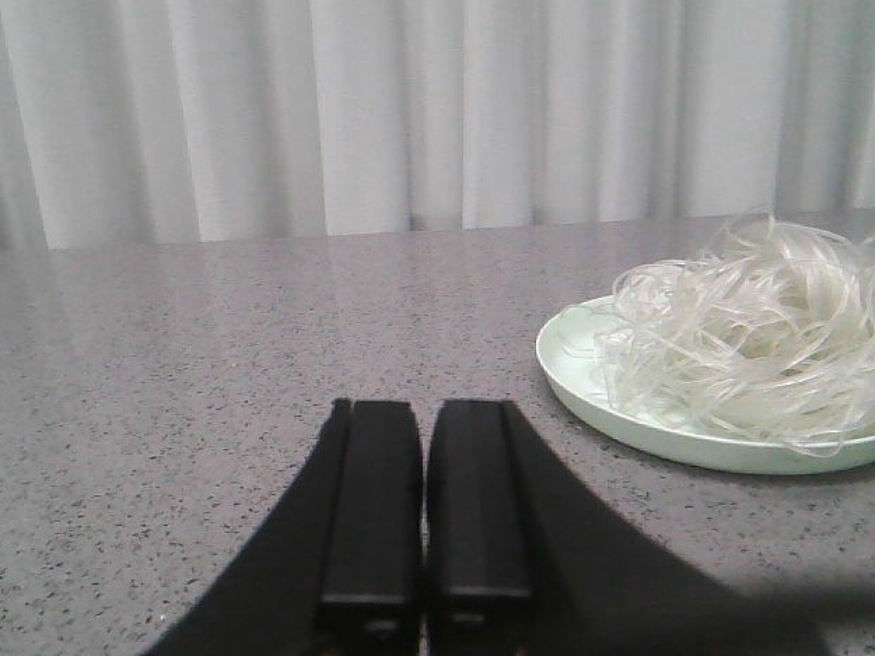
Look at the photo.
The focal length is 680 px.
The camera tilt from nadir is 68 degrees.
